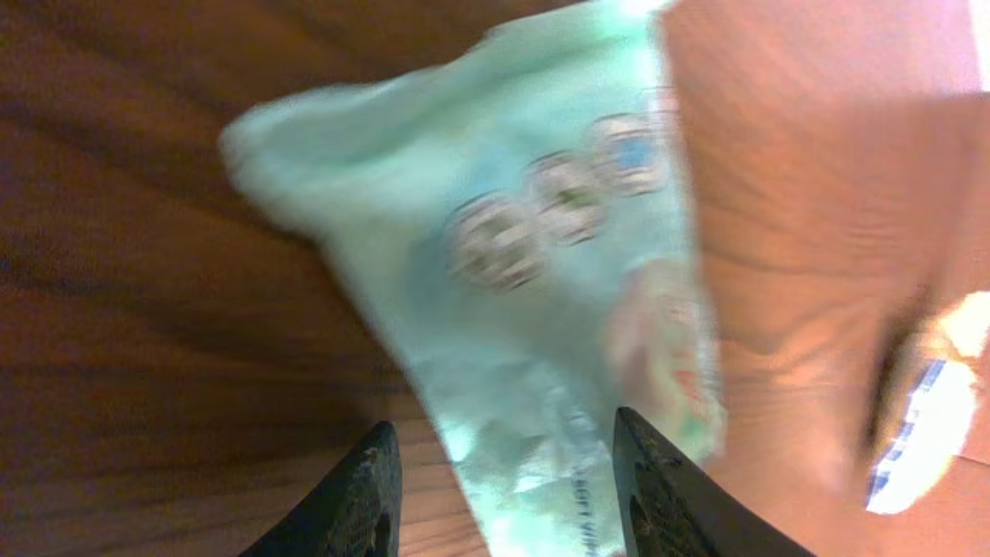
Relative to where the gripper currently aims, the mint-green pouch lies 0.3 centimetres left and 4.7 centimetres up.
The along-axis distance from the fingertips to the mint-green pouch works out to 2.8 centimetres.
